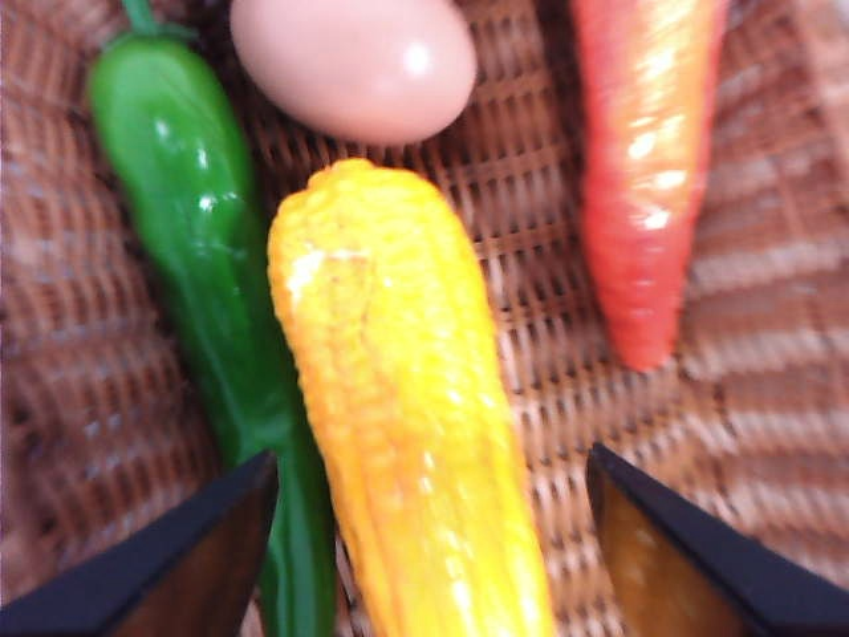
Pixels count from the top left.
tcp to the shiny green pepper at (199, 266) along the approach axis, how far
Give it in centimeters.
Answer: 3 cm.
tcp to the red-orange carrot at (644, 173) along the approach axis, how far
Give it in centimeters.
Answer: 5 cm.
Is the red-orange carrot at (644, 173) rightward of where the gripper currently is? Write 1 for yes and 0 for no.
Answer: 1
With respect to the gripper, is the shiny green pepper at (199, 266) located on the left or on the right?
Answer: Left.
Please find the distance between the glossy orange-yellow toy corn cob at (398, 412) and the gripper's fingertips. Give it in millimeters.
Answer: 13 mm.
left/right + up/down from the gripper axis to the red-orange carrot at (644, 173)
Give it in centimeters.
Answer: Right by 5 cm / up by 5 cm.
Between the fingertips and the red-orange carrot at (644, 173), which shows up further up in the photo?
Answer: The red-orange carrot at (644, 173).
